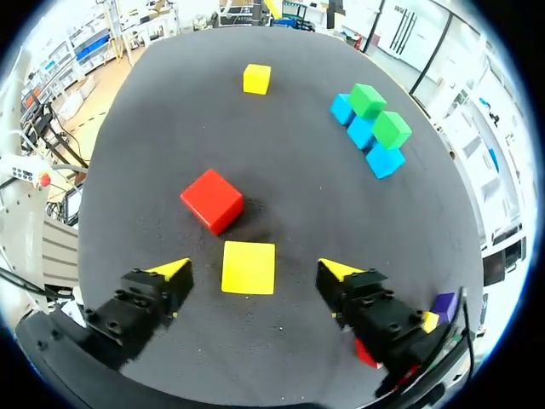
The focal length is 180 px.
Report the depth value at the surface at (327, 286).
It's about 8.0 cm away.

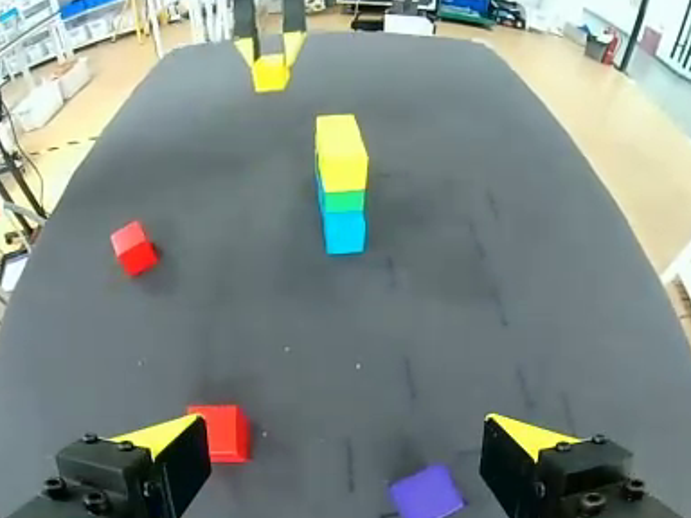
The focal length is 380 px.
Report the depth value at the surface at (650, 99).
It's about 270.0 cm away.

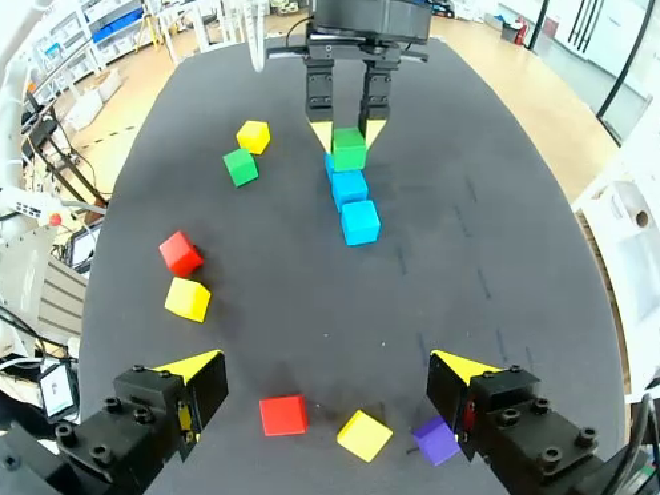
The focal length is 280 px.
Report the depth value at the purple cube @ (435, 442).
It's about 16.3 cm away.

